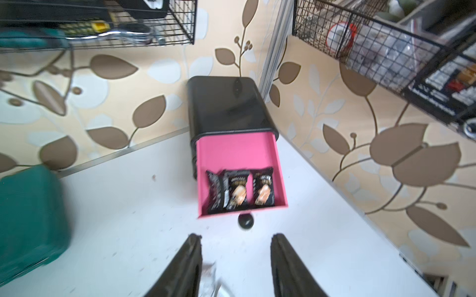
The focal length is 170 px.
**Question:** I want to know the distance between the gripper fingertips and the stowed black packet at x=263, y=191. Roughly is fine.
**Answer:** 25 cm

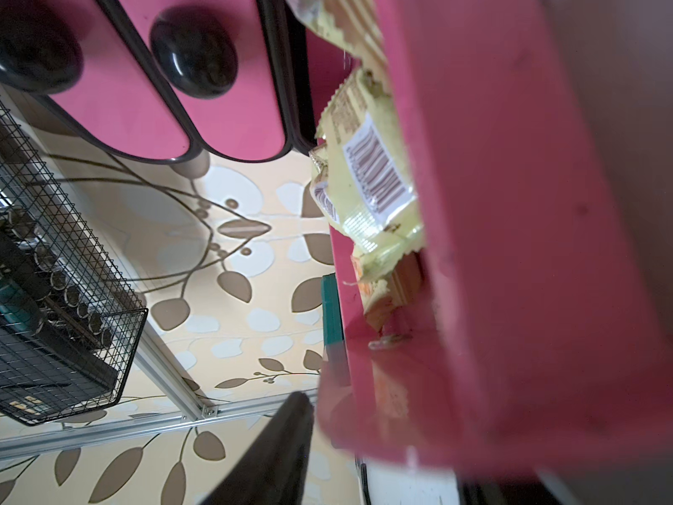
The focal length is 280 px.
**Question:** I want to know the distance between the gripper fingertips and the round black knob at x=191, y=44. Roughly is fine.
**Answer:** 15 cm

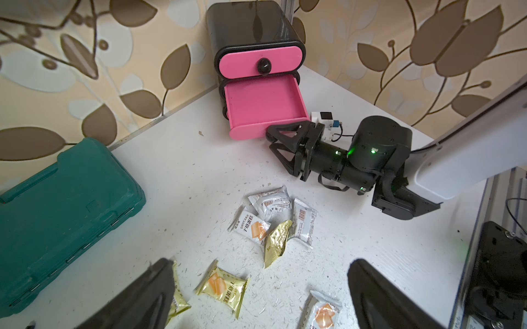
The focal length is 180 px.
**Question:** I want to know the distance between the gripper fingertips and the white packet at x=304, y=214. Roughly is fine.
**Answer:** 29 cm

